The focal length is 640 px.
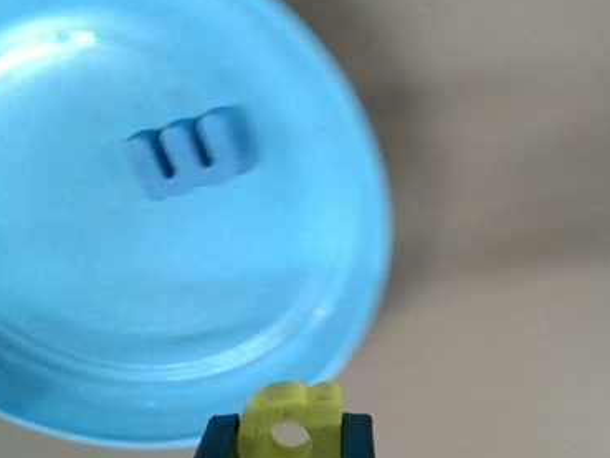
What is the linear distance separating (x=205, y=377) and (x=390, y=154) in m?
0.12

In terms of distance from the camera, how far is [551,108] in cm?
20.3

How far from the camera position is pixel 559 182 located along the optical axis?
21.5 cm

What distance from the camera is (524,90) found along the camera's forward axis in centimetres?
20.2

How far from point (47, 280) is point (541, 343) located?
0.632 feet

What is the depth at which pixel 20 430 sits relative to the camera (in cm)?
29.8

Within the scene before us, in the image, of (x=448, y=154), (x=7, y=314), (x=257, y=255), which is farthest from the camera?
(x=7, y=314)

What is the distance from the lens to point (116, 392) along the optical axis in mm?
266

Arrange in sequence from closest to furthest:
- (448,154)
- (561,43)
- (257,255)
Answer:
(561,43) → (448,154) → (257,255)

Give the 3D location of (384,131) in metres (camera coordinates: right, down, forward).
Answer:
(0.027, -0.033, 0.213)

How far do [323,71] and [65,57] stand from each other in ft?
0.29

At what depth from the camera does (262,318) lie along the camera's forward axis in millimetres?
247

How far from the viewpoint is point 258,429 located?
0.492 ft

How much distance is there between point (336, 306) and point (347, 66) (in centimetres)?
8.4

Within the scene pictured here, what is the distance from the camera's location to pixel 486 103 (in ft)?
0.67

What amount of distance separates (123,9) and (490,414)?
0.21 metres

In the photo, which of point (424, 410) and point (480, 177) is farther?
point (424, 410)

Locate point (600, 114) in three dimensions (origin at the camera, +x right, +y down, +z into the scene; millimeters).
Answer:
(96, -37, 202)

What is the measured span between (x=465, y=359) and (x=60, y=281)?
161 mm

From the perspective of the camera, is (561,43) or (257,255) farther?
(257,255)

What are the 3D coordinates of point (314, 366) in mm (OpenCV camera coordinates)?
(4, 50, 238)

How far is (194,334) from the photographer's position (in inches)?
10.03

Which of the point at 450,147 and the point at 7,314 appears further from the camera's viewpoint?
the point at 7,314
